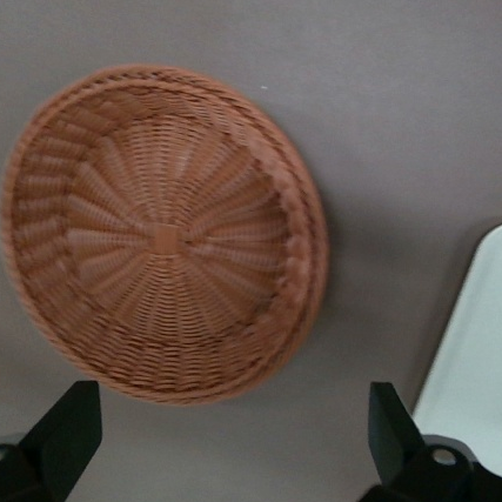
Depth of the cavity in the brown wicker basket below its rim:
0.047 m
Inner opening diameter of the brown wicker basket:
0.274 m
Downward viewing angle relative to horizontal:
70°
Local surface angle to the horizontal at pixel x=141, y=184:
1°
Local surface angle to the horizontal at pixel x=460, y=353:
4°
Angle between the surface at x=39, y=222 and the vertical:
32°
